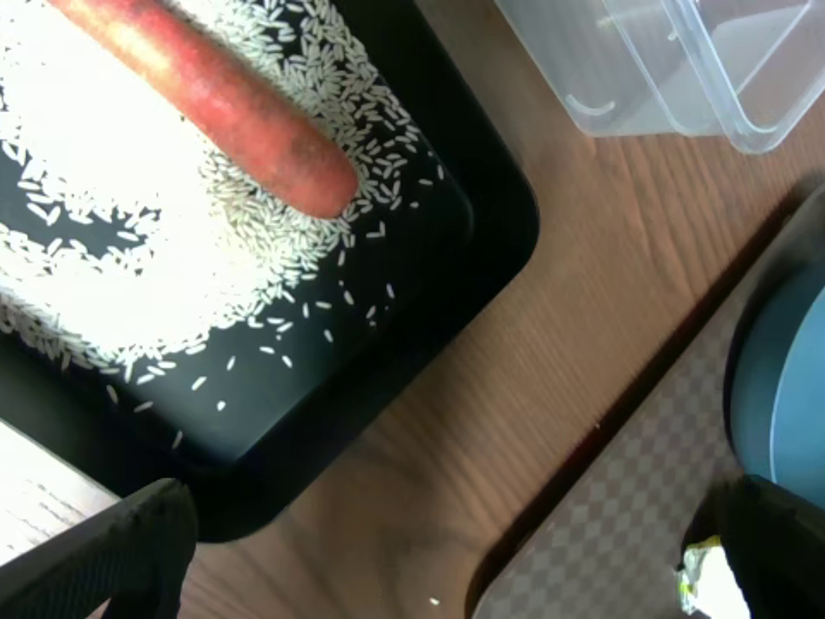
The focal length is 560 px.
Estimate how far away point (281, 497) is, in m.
0.205
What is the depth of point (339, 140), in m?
0.228
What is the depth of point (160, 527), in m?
0.085
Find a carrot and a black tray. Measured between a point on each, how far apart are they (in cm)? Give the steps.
Carrot: pixel (251, 121), depth ≈ 18.8 cm
Black tray: pixel (251, 454), depth ≈ 23.2 cm
Difference across the image ≈ 12.5 cm
Depth difference = 23.2 − 18.8 = 4.4 cm
Total distance = √(difference across the image² + depth difference²) = √(12.5² + 4.4²) = 13.3 cm
